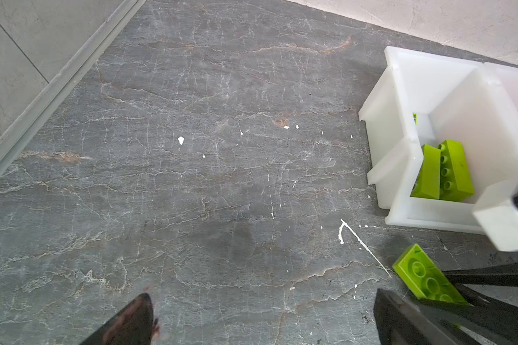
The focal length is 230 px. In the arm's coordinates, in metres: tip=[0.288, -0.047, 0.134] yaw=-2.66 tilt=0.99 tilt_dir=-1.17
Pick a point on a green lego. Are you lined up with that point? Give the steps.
Green lego: at (425, 279)
Going straight down, the gripper lands at: (249, 315)
Offset right in the picture ≈ 0.156 m
Offset up in the picture ≈ 0.024 m
Picture right, in the arm's axes = (cos(yaw), sin(yaw)) = (cos(-2.66), sin(-2.66)) = (-0.886, -0.463)
Picture up, in the arm's axes = (-sin(yaw), cos(yaw)) = (0.463, -0.886)
Move = offset right × picture right + offset up × picture up = 0.156 × (-0.886, -0.463) + 0.024 × (0.463, -0.886) = (-0.127, -0.093) m
New position = tip + move = (0.288, -0.047) + (-0.127, -0.093) = (0.161, -0.140) m
Distance to move = √((-0.127)² + (-0.093)²) = 0.157 m
Lined up (within 0.02 m)? 0.157 ≥ 0.02, so no
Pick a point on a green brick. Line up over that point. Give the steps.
Green brick: at (427, 183)
Going straight down, the gripper lands at: (249, 315)
Offset right in the picture ≈ 0.182 m
Offset up in the picture ≈ 0.110 m
Picture right, in the arm's axes = (cos(yaw), sin(yaw)) = (cos(-2.66), sin(-2.66)) = (-0.886, -0.463)
Picture up, in the arm's axes = (-sin(yaw), cos(yaw)) = (0.463, -0.886)
Move = offset right × picture right + offset up × picture up = 0.182 × (-0.886, -0.463) + 0.110 × (0.463, -0.886) = (-0.110, -0.182) m
New position = tip + move = (0.288, -0.047) + (-0.110, -0.182) = (0.178, -0.229) m
Distance to move = √((-0.110)² + (-0.182)²) = 0.213 m
Lined up before moving (within 0.02 m)? 0.213 ≥ 0.02, so no
